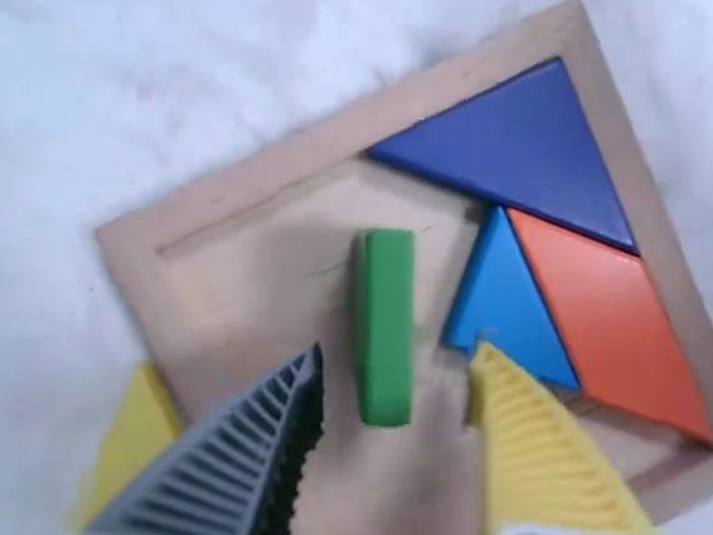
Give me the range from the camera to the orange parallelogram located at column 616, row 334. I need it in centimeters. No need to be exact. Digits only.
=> 13
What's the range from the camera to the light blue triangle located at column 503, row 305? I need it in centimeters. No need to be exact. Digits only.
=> 13
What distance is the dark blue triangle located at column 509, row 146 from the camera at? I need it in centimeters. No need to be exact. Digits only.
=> 13
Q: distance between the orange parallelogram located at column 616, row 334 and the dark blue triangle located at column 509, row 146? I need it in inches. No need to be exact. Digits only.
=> 2
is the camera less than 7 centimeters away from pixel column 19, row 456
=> no
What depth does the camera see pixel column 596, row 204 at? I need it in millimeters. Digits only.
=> 128
